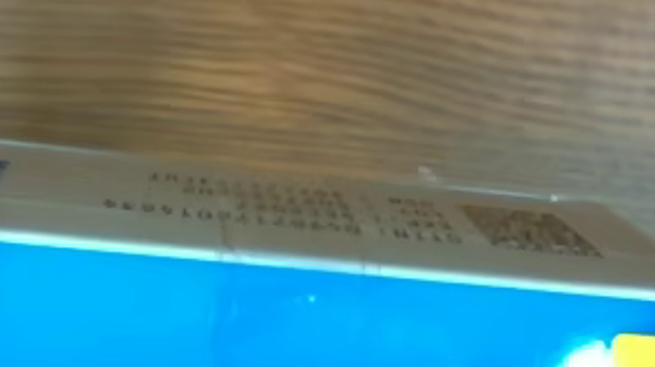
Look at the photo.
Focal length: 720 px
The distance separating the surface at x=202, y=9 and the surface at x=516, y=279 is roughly 13 centimeters.
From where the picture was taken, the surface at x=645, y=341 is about 7 centimeters away.
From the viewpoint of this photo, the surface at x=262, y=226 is 6 centimeters away.
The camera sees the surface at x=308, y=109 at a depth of 18 centimeters.
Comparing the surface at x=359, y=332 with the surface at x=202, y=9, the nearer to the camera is the surface at x=359, y=332.
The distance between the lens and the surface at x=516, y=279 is 6 centimeters.
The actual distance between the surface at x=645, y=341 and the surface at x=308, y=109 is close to 12 centimeters.
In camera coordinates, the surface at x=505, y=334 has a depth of 6 centimeters.
